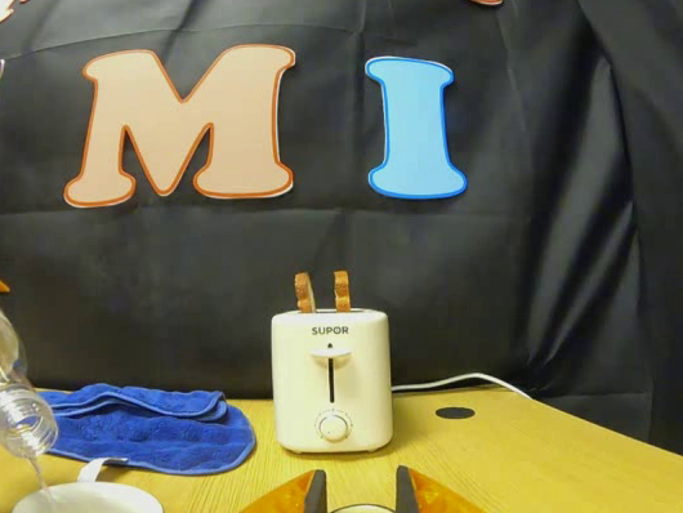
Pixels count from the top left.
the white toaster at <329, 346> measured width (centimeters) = 12.8
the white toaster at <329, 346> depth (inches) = 16.8
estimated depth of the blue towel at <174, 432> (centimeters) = 42.6
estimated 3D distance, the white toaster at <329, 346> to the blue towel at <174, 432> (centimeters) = 22.3
